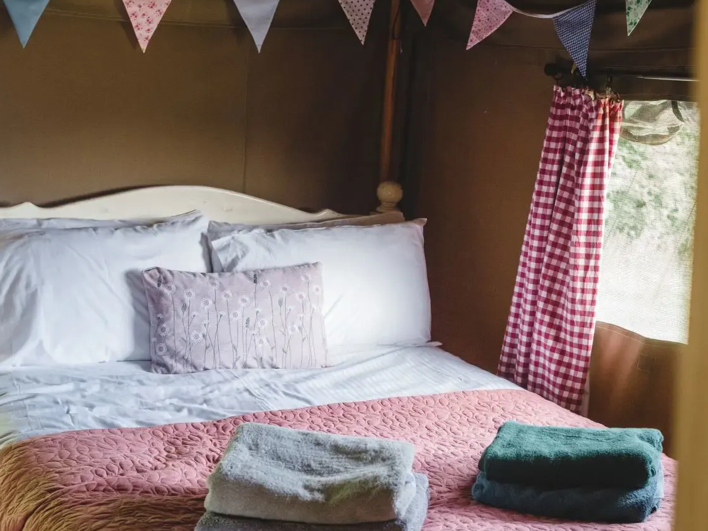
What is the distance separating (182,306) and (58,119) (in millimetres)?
764

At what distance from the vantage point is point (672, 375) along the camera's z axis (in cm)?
273

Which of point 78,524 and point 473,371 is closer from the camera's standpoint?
point 78,524

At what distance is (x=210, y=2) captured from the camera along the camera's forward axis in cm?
326

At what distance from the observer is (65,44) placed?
3.10m

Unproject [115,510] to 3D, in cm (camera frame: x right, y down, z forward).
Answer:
(-44, 45, 188)

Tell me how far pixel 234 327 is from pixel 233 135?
2.69ft

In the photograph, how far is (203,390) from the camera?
266cm

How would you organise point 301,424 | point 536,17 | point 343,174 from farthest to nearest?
1. point 343,174
2. point 536,17
3. point 301,424

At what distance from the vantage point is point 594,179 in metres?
2.84

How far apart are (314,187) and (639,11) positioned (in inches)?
56.1

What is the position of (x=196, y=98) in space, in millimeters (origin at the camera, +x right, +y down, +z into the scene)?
(-505, -536, 3310)

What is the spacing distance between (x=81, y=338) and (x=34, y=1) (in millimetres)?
980

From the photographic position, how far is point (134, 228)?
9.88 ft

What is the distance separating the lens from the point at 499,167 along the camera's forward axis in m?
3.30

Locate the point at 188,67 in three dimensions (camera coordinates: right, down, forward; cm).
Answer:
(-53, -63, 328)

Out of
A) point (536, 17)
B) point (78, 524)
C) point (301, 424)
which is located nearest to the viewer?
point (78, 524)

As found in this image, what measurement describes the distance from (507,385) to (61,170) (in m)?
1.49

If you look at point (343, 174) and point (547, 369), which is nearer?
point (547, 369)

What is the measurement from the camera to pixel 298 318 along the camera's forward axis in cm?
292

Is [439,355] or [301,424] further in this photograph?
[439,355]

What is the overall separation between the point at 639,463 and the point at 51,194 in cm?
199

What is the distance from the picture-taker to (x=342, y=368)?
294 centimetres
